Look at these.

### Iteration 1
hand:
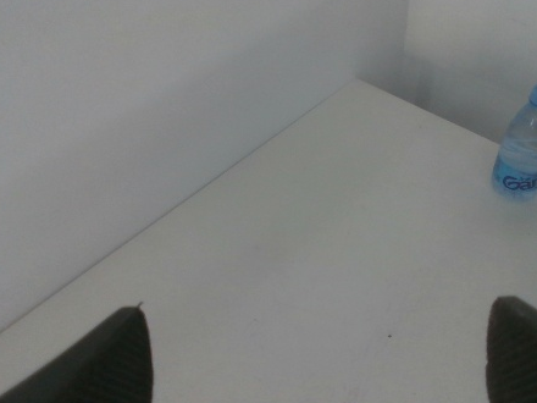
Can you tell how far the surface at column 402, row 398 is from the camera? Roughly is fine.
568 mm
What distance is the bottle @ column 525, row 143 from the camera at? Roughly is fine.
652 mm
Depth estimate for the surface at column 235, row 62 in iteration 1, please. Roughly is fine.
721 mm

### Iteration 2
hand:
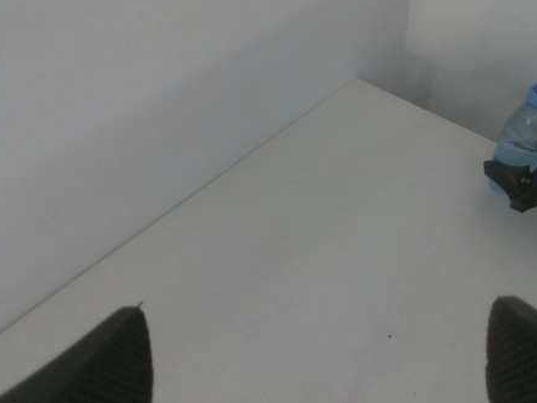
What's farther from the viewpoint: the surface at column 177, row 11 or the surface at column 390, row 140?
The surface at column 390, row 140
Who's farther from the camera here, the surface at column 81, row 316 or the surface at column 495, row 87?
The surface at column 495, row 87
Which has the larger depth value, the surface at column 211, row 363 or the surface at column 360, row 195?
The surface at column 360, row 195

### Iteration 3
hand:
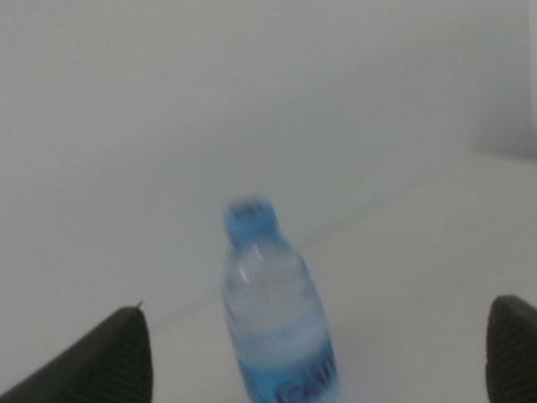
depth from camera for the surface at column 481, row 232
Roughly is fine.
519 mm
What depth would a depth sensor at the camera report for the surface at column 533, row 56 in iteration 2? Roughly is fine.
844 mm
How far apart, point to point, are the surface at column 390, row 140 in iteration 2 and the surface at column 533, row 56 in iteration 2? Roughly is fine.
265 mm
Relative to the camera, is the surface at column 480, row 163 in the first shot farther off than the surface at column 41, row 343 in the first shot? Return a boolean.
True
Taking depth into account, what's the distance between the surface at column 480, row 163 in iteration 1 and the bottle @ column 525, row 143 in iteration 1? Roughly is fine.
132 mm
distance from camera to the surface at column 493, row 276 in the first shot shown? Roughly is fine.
653 mm
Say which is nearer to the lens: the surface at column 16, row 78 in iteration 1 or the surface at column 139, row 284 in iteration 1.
The surface at column 16, row 78 in iteration 1
